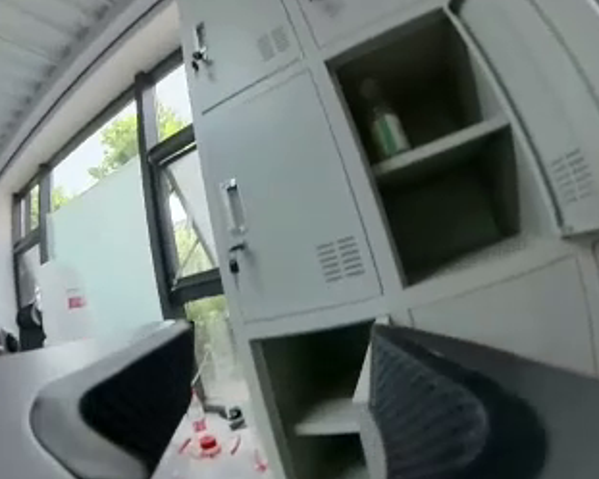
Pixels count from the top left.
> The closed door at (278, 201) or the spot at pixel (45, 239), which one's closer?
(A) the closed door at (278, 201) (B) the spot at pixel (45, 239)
A
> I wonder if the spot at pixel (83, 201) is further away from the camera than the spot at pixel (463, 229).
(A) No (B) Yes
B
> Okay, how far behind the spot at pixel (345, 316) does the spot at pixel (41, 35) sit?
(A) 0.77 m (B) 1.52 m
A
